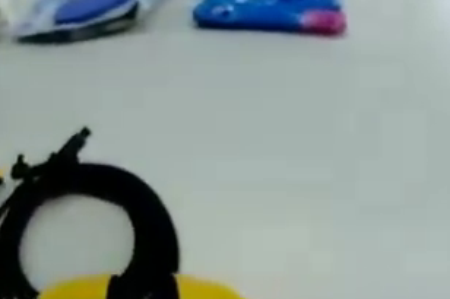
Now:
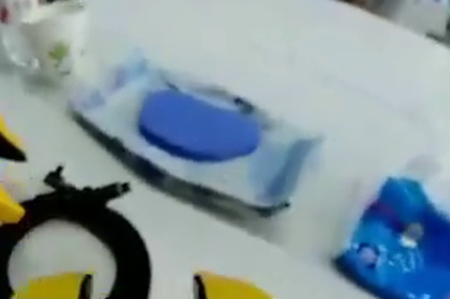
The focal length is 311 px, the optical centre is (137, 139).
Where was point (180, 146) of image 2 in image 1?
[79, 16]
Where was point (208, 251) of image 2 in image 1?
[107, 54]
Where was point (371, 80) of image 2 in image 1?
out of view
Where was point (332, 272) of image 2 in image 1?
[199, 30]
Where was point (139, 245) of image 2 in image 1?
moved
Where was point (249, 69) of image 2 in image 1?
out of view
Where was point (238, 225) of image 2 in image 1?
[126, 35]
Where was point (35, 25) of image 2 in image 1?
out of view
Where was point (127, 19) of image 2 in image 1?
out of view
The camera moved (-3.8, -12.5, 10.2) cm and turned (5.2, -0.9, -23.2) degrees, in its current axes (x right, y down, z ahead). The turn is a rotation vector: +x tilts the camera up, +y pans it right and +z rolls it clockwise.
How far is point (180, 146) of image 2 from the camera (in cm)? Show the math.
Match in image 1: (79, 16)
Lens distortion: too large to triangulate
Depth ≈ 23.0 cm
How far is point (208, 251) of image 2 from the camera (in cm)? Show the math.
Match in image 1: (107, 54)
Lens distortion: too large to triangulate
Depth ≈ 17.7 cm
